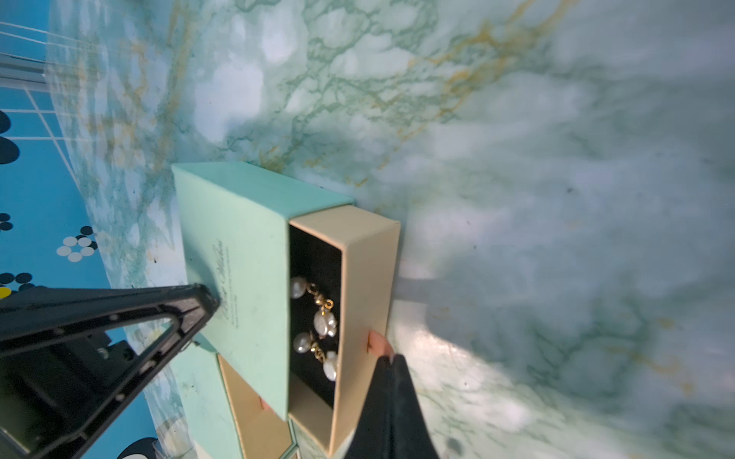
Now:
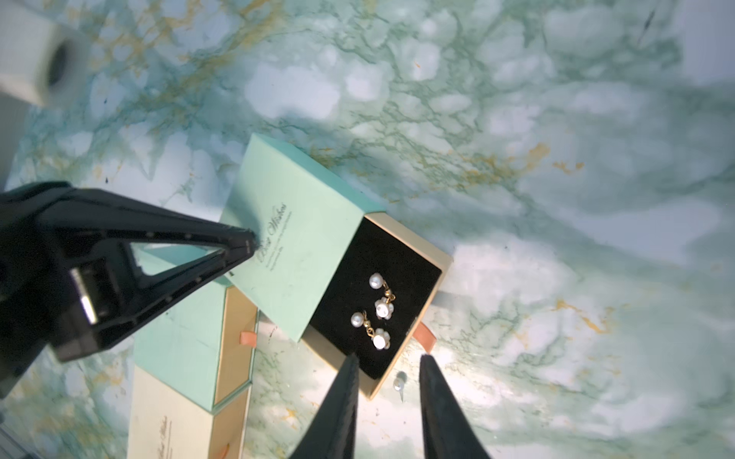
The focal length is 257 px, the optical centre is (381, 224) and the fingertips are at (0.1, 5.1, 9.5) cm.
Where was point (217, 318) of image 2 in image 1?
[222, 389]
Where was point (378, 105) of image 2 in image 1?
[300, 55]
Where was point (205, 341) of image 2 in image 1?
[223, 416]
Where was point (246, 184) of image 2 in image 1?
[188, 229]
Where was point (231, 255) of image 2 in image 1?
[185, 322]
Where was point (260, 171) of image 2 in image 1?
[192, 209]
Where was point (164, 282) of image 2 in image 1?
[124, 374]
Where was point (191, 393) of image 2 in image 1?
out of view
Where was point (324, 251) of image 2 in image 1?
[269, 288]
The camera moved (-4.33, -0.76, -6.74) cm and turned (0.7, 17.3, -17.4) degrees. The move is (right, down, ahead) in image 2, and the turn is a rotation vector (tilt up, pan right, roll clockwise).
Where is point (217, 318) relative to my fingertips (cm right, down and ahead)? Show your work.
In image 1: (222, 389)
Lens distortion: small
Corrected for the turn = (222, 389) rotated by (-0.7, -17.3, 17.4) degrees = (17, 362)
Disparity in x = 17 - 217 = -200 px
Pixels from centre = 17 - 381 = -364 px
Depth = (focal length * move right - pixels from centre * move ahead) / disparity = (257 * (-4.33) - (-364) * (-6.74)) / (-200) = (-1112.81 - 2453.36) / (-200) = -3566.17 / (-200) = 17.8 cm
Right of the camera ≈ -11.4 cm
Down from the camera ≈ 6.1 cm
Offset = (right, down, depth) - fingertips = (-11.4, 6.1, 17.8) - (0.1, 5.1, 9.5) = (-11.5, 1.0, 8.3) cm
Would closing now pinch that exact spot? no
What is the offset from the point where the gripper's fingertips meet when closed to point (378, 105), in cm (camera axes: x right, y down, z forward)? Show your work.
In image 1: (300, 55)
Lens distortion: small
Corrected for the turn = (300, 55) rotated by (-0.7, -17.3, 17.4) degrees = (270, 9)
Disparity in x = 270 - 378 = -108 px
Pixels from centre = 270 - 381 = -111 px
Depth = (focal length * move right - pixels from centre * move ahead) / disparity = (257 * (-4.33) - (-111) * (-6.74)) / (-108) = (-1112.81 - 748.14) / (-108) = -1860.95 / (-108) = 17.2 cm
Right of the camera ≈ -0.2 cm
Down from the camera ≈ -7.5 cm
Offset = (right, down, depth) - fingertips = (-0.2, -7.5, 17.2) - (0.1, 5.1, 9.5) = (-0.3, -12.6, 7.7) cm
Would closing now pinch that exact spot? no
